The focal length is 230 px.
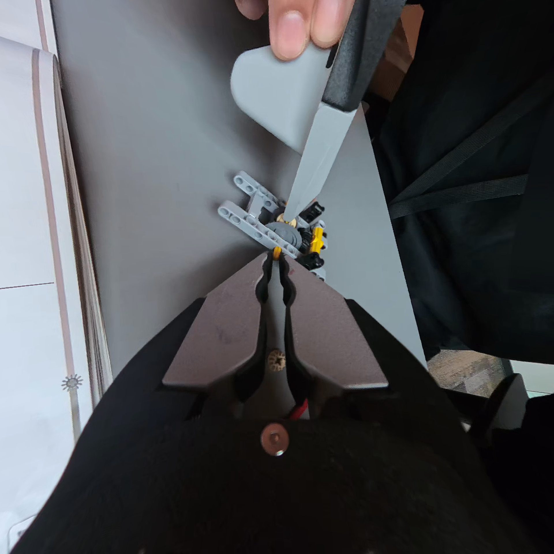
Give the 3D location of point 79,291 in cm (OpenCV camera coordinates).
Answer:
(-8.4, 0.6, 9.9)

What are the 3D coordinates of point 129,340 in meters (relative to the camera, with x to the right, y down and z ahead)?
(-0.072, 0.031, 0.113)

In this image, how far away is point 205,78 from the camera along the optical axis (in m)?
0.17

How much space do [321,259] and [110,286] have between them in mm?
116

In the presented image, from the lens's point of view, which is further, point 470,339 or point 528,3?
point 470,339

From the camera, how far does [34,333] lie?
0.300ft

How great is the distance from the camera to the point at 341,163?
23.7cm

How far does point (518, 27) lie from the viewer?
0.18 m

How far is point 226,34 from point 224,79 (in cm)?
5.0

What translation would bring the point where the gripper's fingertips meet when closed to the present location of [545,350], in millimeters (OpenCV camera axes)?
(262, 87, 74)

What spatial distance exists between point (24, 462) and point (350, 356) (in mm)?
122

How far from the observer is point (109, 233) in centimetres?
11.9

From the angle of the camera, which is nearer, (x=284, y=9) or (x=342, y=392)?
(x=342, y=392)

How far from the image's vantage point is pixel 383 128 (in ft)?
0.95

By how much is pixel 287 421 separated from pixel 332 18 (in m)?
0.14

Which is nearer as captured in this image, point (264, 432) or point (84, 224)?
point (264, 432)

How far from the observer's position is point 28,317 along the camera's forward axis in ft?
0.30

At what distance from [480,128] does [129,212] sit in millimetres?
281

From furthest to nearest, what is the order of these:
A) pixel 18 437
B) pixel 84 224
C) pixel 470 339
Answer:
pixel 470 339 → pixel 84 224 → pixel 18 437

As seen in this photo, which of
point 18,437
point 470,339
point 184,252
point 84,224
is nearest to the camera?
point 18,437

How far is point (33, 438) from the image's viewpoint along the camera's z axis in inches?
3.39

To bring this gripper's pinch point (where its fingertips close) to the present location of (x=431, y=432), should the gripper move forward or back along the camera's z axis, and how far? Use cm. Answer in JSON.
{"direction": "back", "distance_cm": 9.8}

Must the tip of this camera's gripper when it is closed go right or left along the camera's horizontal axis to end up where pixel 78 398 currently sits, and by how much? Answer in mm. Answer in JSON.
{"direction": "left", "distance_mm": 80}

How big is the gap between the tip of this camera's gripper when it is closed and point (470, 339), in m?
0.29

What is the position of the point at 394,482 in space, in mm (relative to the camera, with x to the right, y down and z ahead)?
(22, 39, 44)

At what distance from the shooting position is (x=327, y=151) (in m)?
0.11

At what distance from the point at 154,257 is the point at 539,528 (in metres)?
0.34
